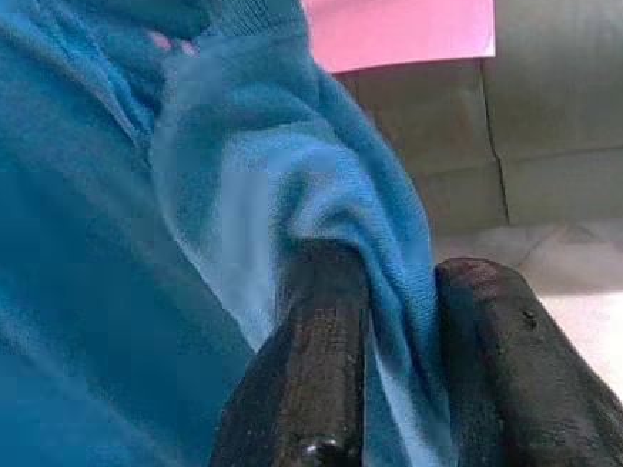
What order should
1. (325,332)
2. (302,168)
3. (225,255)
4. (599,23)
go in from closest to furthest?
(325,332) → (302,168) → (225,255) → (599,23)

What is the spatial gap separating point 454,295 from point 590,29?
62.8 cm

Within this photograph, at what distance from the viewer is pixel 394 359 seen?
0.084 meters

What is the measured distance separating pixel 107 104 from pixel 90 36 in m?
0.013

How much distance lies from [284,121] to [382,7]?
2.257 ft

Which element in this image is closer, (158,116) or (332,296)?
(332,296)

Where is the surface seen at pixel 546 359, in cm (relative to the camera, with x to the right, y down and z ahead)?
(2.7, 1.4, 6.3)

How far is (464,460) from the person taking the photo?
7.1cm

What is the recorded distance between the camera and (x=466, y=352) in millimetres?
72

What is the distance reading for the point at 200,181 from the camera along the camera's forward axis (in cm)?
10.9

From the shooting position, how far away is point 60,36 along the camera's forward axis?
0.111 m

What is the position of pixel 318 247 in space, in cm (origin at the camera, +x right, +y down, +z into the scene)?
(0.1, 0.2, 8.5)

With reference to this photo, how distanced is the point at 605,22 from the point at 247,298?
2.049 ft

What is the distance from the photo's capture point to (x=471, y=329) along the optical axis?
72mm

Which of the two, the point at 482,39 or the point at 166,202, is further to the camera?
the point at 482,39

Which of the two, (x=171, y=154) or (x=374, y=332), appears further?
(x=171, y=154)

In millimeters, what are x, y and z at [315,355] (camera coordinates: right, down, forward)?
(0, 14, 64)

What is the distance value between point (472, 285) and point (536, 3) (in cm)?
65.1

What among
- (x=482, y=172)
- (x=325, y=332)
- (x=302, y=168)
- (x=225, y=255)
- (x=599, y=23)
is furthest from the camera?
(x=482, y=172)

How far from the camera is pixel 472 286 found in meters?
0.076

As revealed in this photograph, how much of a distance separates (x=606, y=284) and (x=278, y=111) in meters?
0.859

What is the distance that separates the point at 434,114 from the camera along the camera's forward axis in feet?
2.218

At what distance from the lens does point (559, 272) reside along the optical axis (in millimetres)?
864
